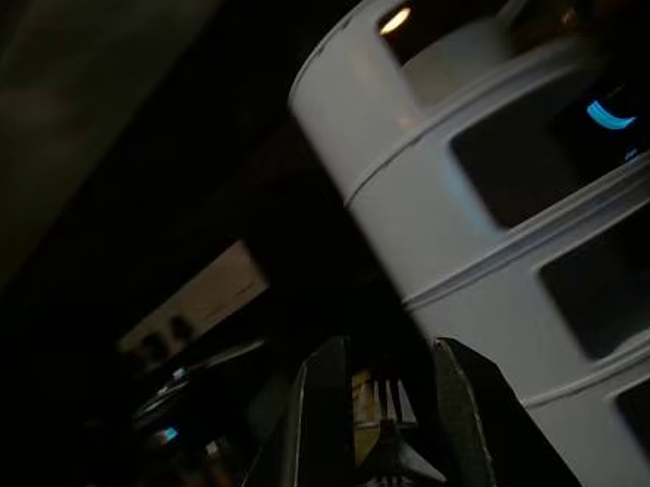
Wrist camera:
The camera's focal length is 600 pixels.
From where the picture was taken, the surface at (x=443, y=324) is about 45.6 cm away.
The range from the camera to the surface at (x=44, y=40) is 53.0 cm.
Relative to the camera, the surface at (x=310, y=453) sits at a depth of 7.3 cm.
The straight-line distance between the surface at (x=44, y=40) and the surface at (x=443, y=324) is 41.9 cm.
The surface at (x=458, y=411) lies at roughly 8.5 cm from the camera.
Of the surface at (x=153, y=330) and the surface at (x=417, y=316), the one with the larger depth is the surface at (x=153, y=330).
